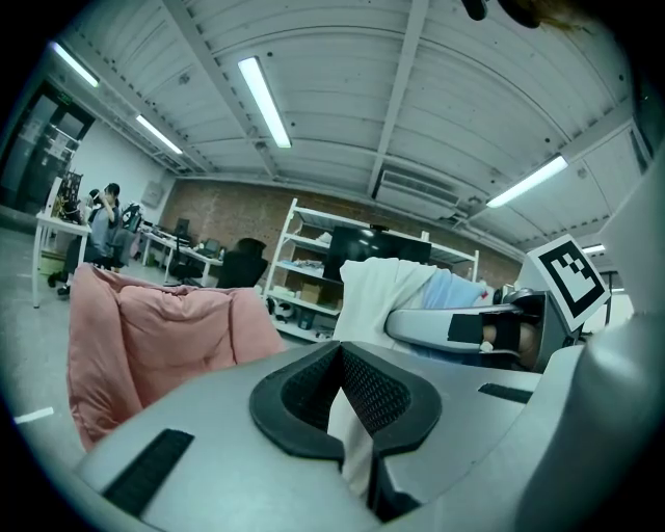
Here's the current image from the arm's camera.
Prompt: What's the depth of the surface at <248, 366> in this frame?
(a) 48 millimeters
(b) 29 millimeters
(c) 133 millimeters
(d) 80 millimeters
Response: d

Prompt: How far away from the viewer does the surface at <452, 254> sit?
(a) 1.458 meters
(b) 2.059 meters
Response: b

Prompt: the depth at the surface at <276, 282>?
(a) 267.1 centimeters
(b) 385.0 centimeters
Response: a

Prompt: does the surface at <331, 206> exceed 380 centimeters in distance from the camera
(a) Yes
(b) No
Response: b

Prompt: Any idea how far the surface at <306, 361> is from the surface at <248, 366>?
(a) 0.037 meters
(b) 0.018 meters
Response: a

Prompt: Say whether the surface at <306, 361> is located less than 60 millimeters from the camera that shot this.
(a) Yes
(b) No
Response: b

